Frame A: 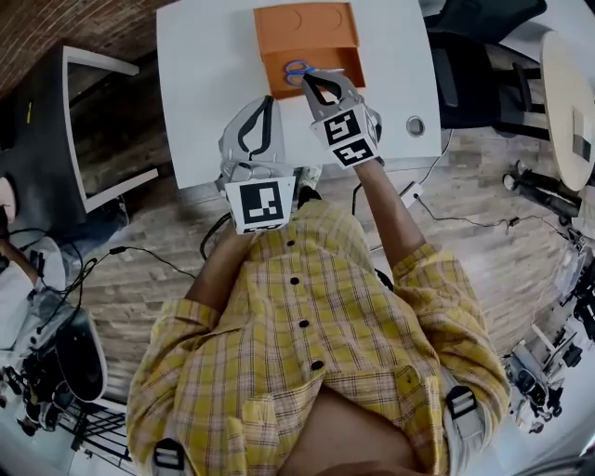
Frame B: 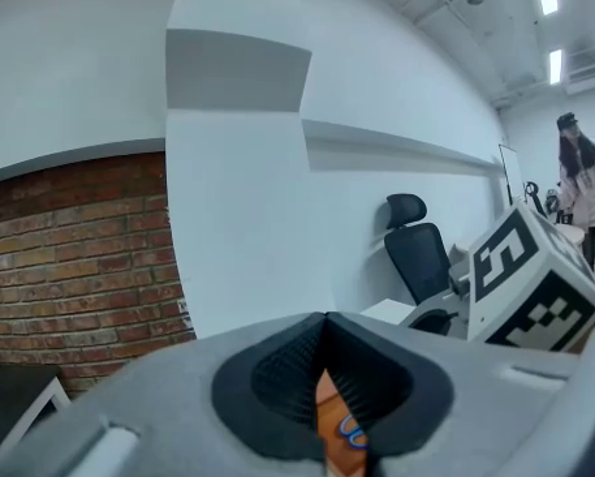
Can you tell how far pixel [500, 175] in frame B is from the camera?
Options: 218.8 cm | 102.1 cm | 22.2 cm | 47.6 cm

218.8 cm

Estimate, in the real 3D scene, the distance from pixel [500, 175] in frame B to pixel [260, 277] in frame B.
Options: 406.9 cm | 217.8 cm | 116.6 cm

406.9 cm

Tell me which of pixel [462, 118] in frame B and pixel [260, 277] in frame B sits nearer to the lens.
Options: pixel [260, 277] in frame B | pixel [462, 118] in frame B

pixel [260, 277] in frame B

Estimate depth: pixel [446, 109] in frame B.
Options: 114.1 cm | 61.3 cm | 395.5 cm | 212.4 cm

114.1 cm

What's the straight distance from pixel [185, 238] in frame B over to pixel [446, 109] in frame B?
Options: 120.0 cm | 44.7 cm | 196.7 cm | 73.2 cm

196.7 cm

